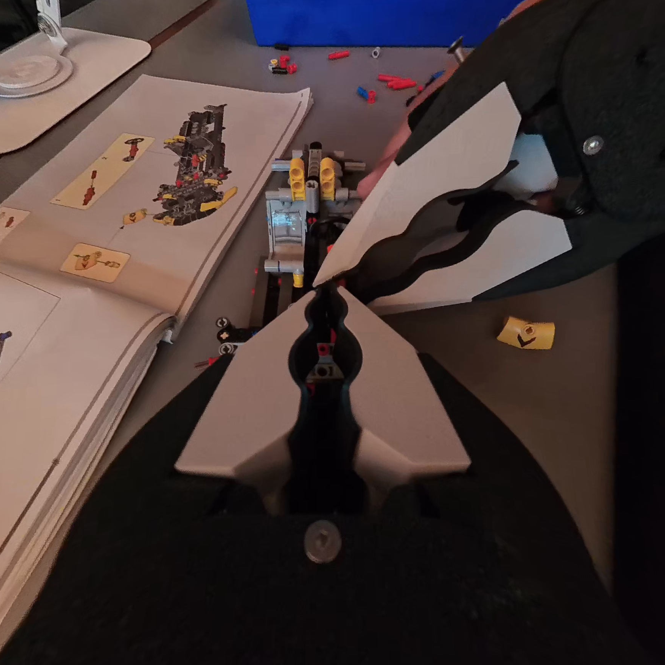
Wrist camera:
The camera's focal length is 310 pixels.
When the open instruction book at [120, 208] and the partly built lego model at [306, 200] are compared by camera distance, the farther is the open instruction book.
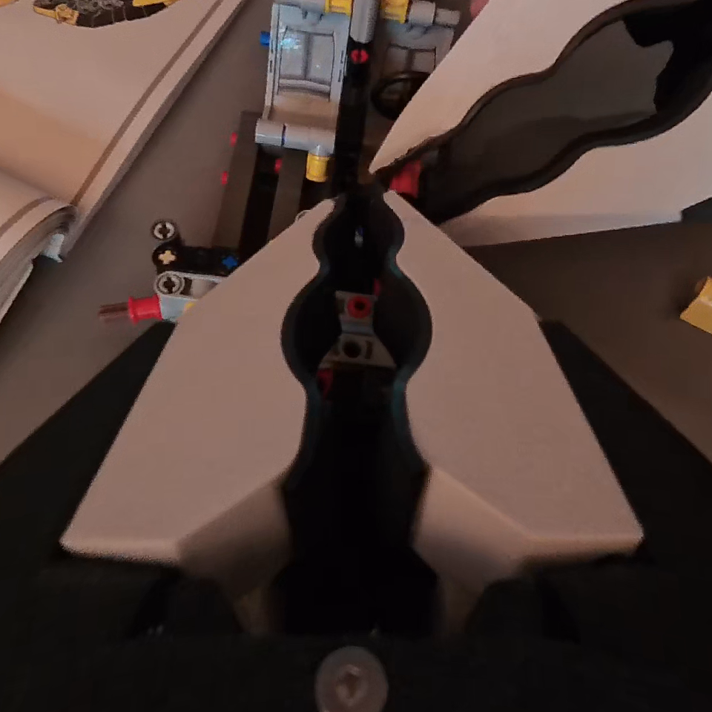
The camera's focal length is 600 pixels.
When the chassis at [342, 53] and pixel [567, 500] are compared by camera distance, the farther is the chassis at [342, 53].
